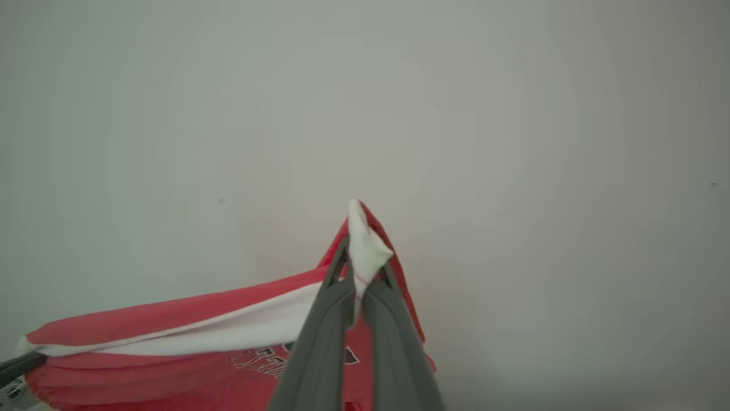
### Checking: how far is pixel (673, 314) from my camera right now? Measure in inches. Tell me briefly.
11 inches, roughly.

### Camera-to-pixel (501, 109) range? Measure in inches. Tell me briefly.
Around 10 inches.

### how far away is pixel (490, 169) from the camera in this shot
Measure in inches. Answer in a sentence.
Pixel (490, 169) sits about 11 inches away.

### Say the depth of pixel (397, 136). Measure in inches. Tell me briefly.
11 inches from the camera.

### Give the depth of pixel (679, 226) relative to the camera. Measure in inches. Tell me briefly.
Approximately 10 inches.

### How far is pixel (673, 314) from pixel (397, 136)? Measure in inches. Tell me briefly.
Close to 14 inches.

